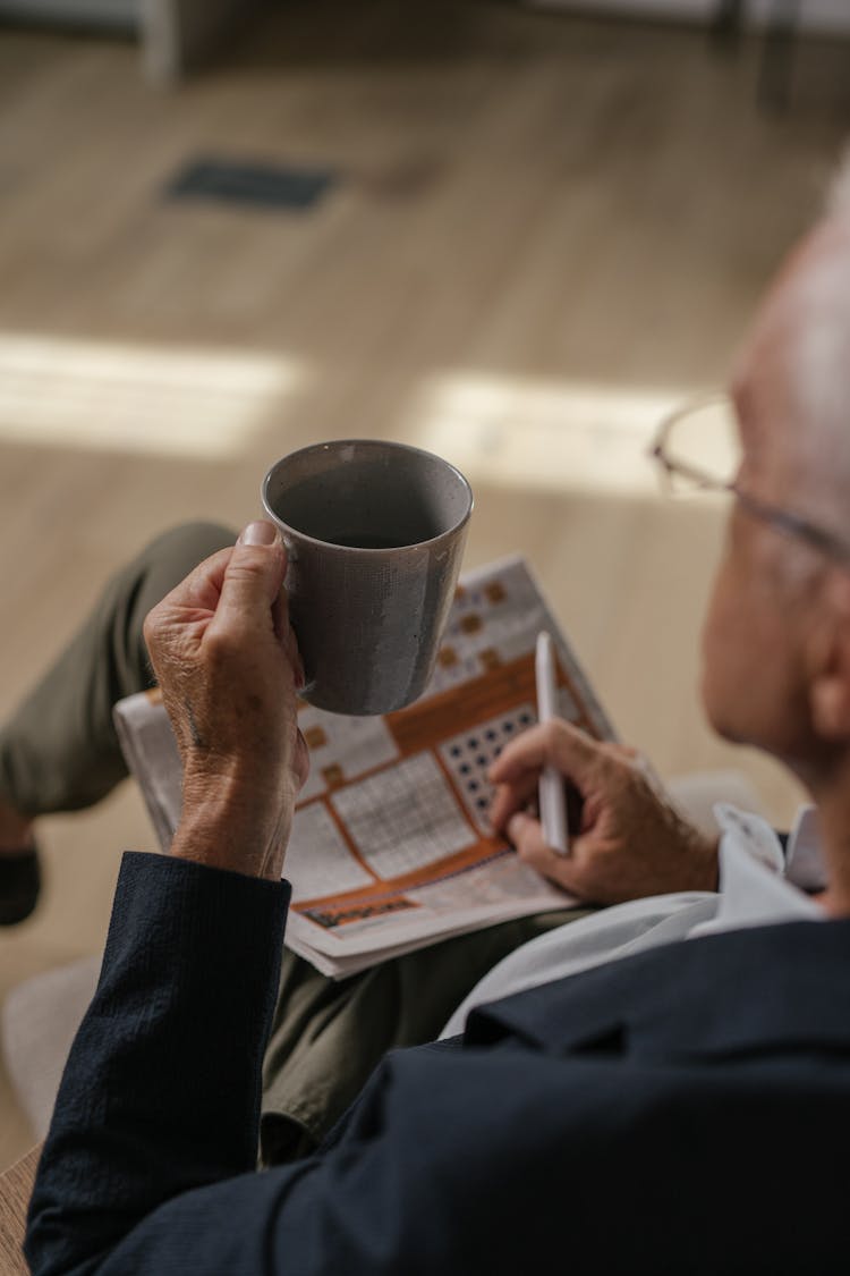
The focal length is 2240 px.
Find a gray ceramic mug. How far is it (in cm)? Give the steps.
Location: (367, 567)
Edge pixels: (367, 439), (370, 712)
Size in pixels = sqrt((370 - 367)^2 + (712 - 439)^2) = 273 px
Actual size ≈ 13.0 cm
Distance from the camera = focal length * actual size / size in pixels = 2240 * 13.0 / 273 = 106.7 cm
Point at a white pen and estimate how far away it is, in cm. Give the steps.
Location: (550, 771)
Edge pixels: (542, 631), (560, 853)
Size in pixels = sqrt((560 - 542)^2 + (853 - 631)^2) = 223 px
Actual size ≈ 12.7 cm
Distance from the camera = focal length * actual size / size in pixels = 2240 * 12.7 / 223 = 127.6 cm
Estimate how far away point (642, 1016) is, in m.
0.924
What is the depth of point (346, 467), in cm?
107.2
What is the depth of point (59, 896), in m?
1.727
